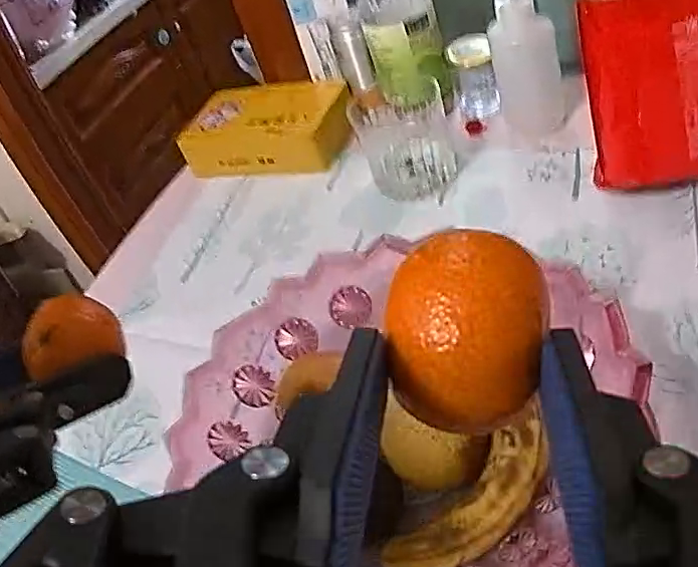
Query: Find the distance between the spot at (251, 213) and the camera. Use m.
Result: From the viewpoint of this photo, the spot at (251, 213) is 0.608 m away.
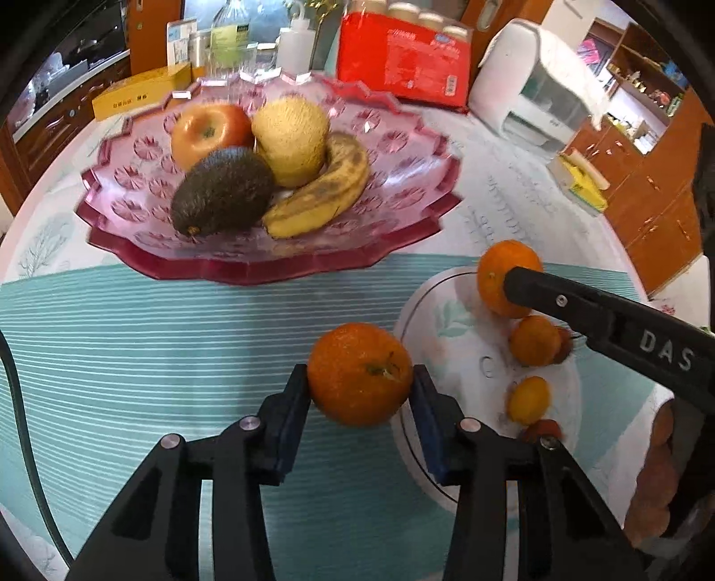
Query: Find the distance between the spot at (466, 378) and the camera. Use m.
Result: From the viewpoint of this photo, the spot at (466, 378) is 0.171 m away.
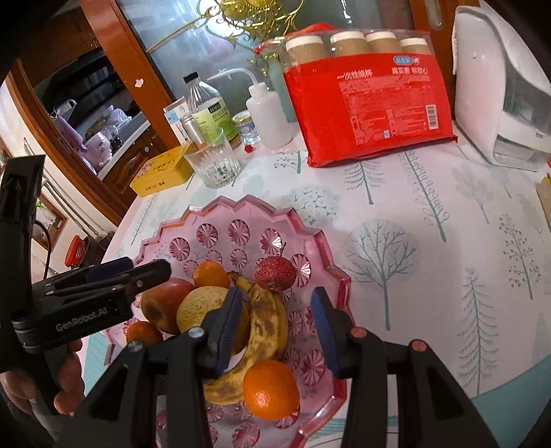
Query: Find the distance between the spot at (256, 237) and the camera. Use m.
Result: From the viewpoint of this photo, the spot at (256, 237) is 0.221 m away.
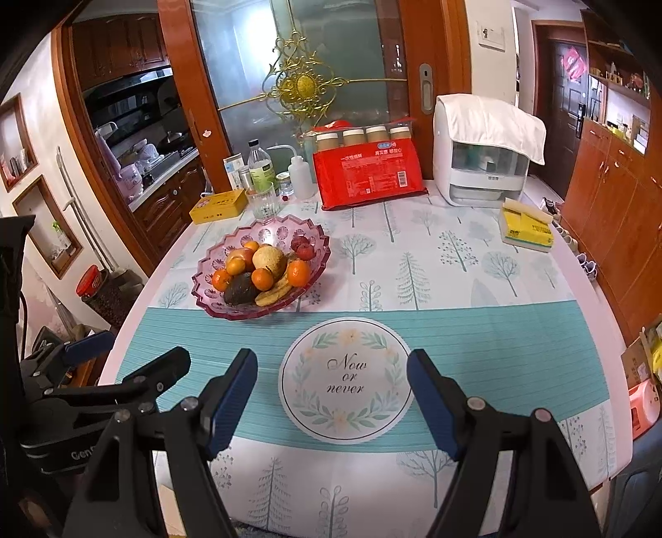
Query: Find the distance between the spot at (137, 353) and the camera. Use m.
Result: From the viewpoint of this photo, the spot at (137, 353) is 0.423 m away.
